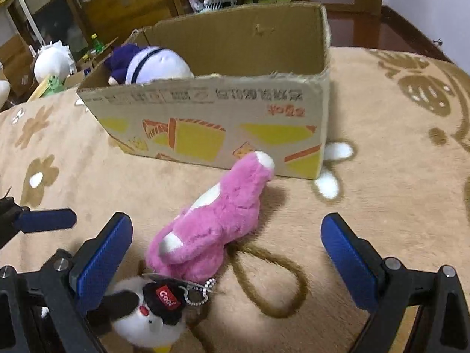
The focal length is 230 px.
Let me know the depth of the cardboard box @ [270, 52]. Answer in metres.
About 0.259 m from the camera.
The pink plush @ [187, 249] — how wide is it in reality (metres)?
About 0.040 m, judging by the image.
